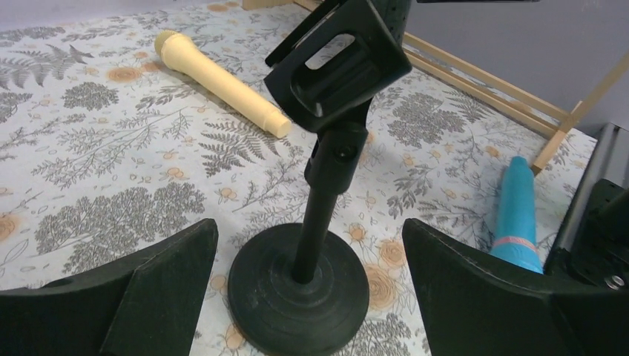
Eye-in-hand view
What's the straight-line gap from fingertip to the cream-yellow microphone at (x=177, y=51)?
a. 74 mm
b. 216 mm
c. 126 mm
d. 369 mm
d.
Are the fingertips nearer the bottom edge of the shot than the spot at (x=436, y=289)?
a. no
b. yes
a.
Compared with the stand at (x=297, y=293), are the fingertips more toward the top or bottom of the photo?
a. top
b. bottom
a.
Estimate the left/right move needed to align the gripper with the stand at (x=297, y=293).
left by 11 mm
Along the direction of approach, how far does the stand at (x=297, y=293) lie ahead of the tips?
6 mm
